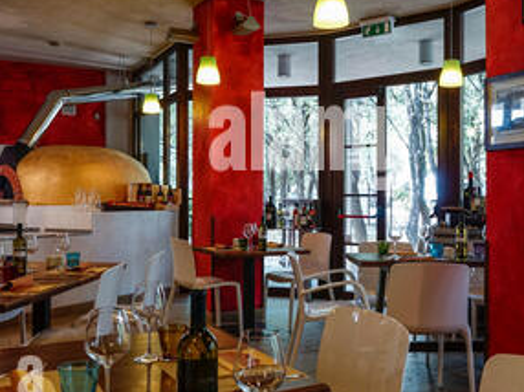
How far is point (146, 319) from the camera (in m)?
1.72
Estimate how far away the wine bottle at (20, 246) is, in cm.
337.7
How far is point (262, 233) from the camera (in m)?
5.06
